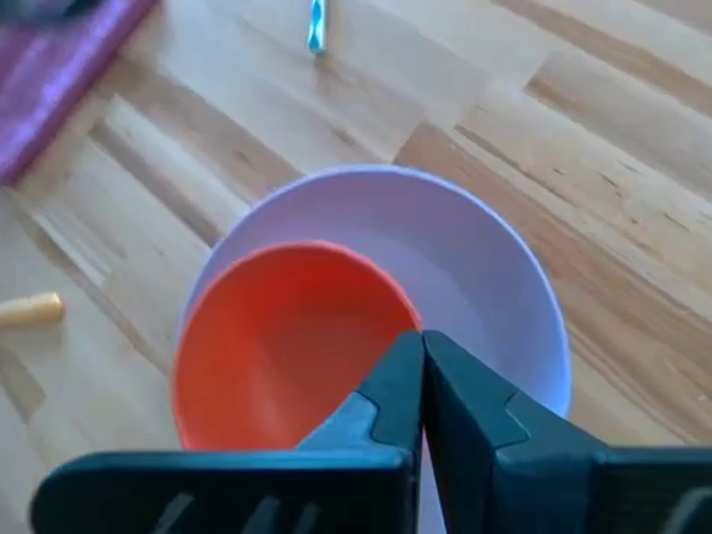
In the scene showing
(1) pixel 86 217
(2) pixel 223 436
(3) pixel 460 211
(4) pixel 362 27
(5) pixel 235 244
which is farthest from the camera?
(1) pixel 86 217

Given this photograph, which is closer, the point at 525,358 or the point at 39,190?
the point at 525,358

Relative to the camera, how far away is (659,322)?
0.276 metres

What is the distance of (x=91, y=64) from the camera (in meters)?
0.443

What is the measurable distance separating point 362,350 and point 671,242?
0.663ft

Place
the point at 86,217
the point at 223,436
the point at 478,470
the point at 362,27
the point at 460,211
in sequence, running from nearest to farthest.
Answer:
the point at 478,470 < the point at 223,436 < the point at 460,211 < the point at 362,27 < the point at 86,217

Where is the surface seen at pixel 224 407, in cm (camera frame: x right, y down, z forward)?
(-7.9, 8.5, 29.4)

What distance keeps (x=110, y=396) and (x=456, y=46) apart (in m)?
0.377

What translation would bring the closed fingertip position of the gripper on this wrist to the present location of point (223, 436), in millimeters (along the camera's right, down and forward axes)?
(-93, 80, 177)

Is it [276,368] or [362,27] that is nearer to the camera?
[276,368]

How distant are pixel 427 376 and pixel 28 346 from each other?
0.451 meters

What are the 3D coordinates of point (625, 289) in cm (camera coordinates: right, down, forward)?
(16.4, 1.4, 28.5)

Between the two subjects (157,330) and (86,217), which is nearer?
(157,330)

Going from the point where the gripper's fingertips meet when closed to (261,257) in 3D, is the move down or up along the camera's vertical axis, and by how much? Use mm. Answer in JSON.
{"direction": "up", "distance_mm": 24}

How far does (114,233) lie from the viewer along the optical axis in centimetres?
41.5

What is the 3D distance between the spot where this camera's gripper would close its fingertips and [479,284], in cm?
21.2

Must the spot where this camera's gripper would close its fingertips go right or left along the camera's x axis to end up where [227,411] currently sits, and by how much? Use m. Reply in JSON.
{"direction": "left", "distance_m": 0.093}

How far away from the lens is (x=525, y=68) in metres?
0.326

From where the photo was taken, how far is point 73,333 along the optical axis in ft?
1.350

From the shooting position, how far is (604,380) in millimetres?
280

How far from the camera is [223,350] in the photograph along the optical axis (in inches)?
11.65

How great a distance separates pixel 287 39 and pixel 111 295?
9.98 inches

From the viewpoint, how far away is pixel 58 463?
395 mm

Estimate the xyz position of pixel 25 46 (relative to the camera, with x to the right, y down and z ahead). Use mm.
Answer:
(-314, -210, 472)

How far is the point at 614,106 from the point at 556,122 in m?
0.037

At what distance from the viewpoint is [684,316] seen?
10.72 inches

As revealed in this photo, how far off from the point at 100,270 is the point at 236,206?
0.136 m
